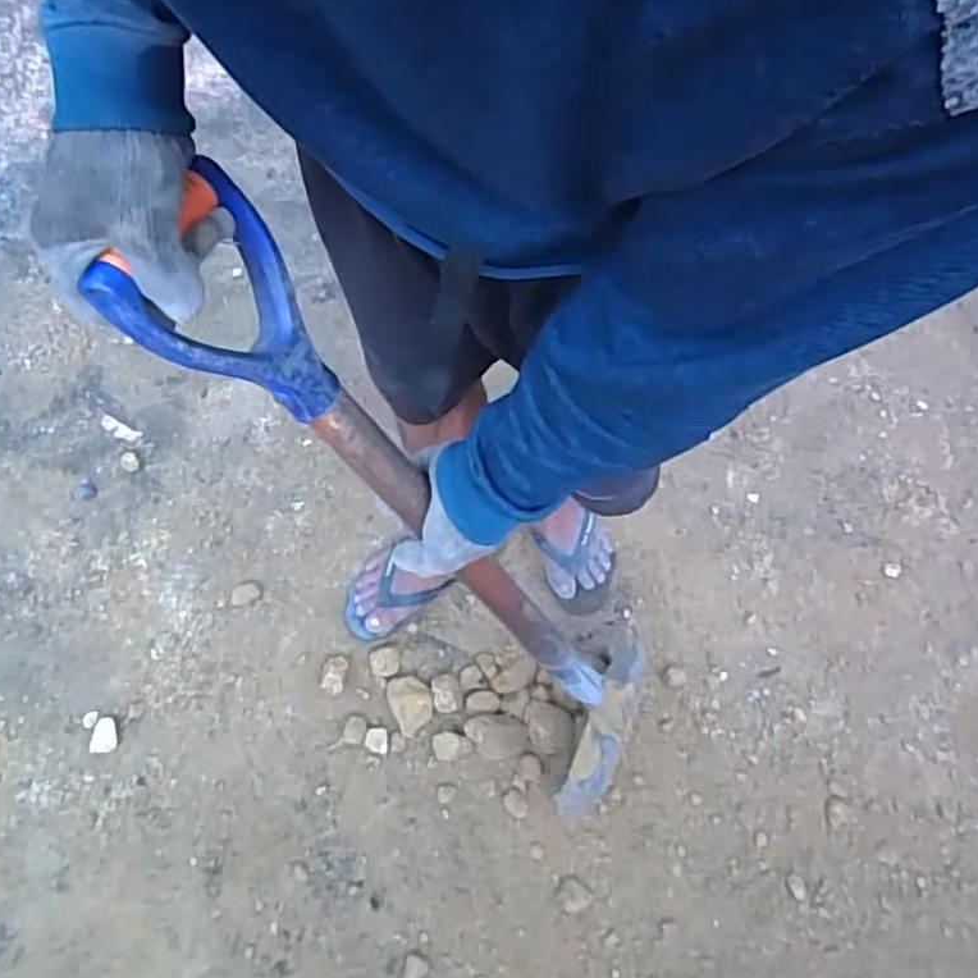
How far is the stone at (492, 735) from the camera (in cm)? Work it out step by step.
Edge pixels: (465, 734), (526, 734)
True span ~ 8.3 cm
Apparent span = 526 - 465 = 61 px
Focal length ~ 780 px
Distance from the camera = focal length * true span / apparent span = 780 * 8.3 / 61 = 106.1 cm
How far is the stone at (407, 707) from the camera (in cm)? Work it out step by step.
Edge pixels: (410, 676), (410, 738)
True span ~ 8.8 cm
Apparent span = 738 - 676 = 62 px
Distance from the camera = focal length * true span / apparent span = 780 * 8.8 / 62 = 110.7 cm
